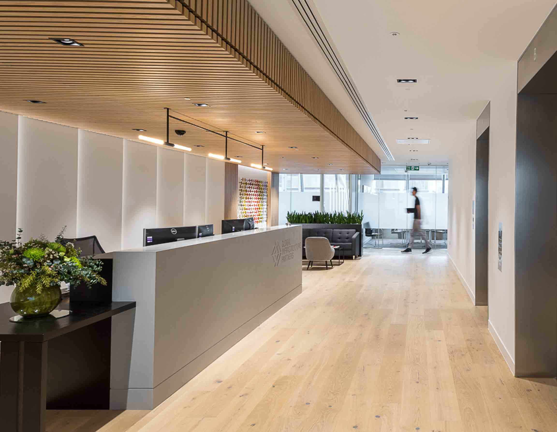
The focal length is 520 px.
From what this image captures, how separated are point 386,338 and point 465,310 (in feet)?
6.83

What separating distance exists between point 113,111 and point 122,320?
8.54 ft

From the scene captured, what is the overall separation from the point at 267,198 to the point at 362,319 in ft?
27.0

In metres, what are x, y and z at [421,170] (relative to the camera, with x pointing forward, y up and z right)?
(16.23, 1.42, 4.51)

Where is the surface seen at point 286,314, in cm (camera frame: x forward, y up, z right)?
(664, -127, 10)

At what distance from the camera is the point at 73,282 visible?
119 inches

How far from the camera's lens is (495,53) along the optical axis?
4207mm

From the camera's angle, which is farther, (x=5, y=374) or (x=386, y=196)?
(x=386, y=196)

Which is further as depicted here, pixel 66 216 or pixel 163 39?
pixel 66 216

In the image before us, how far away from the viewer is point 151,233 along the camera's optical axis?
5.11 m

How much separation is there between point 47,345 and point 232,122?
11.3ft

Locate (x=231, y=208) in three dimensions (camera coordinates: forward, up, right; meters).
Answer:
(11.92, 0.18, -1.09)

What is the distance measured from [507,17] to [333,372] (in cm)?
299

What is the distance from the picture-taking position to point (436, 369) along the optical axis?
14.5 ft

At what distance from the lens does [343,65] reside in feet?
16.8

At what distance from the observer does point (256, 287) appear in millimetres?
5883

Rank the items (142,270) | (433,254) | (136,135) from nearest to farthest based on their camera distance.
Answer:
(142,270) < (136,135) < (433,254)

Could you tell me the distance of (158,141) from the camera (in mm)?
5547

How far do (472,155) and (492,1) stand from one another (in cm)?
506

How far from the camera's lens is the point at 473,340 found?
539 cm

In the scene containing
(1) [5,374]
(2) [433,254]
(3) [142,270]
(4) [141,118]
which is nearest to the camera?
(1) [5,374]

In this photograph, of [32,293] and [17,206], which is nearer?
[32,293]

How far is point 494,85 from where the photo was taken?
529cm
